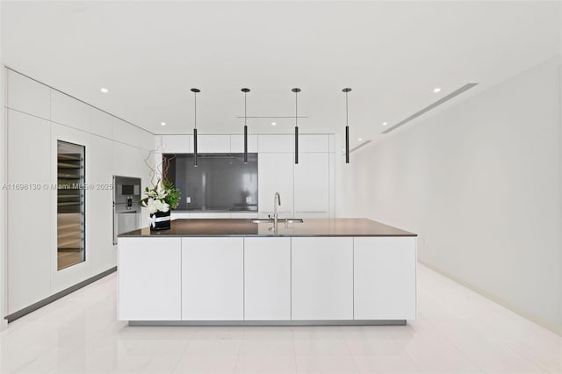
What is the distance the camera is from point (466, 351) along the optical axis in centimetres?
235

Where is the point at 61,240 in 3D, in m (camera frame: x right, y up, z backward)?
(-2.57, -0.63, -3.50)

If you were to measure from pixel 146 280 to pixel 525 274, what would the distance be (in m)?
3.67

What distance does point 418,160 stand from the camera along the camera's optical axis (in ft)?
16.9

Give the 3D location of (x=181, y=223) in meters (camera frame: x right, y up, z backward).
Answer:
(-1.22, -0.45, -3.67)

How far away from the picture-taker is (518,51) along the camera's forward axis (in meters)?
2.50

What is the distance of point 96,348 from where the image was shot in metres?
2.42

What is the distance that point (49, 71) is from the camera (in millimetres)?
2908

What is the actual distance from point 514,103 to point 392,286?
7.50 feet

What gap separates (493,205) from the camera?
3389 millimetres

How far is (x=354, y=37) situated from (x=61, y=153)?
11.4 feet

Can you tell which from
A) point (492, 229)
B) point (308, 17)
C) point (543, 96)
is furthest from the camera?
point (492, 229)

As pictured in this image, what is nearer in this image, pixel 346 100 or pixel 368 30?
pixel 368 30

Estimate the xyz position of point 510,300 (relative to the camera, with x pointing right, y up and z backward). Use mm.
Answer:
(2416, -1197, -3143)

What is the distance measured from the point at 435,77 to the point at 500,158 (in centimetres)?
118

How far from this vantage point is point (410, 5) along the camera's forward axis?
6.24ft

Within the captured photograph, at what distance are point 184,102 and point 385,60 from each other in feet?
8.17

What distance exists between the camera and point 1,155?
2.75 meters

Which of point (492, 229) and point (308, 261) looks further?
point (492, 229)

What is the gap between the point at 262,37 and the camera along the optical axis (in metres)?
2.27

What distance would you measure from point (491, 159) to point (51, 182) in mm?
4988

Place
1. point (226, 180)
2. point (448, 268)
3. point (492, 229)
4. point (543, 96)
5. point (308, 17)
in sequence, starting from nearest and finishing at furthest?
point (308, 17)
point (543, 96)
point (492, 229)
point (448, 268)
point (226, 180)

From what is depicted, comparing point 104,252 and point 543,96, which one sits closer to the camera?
point 543,96
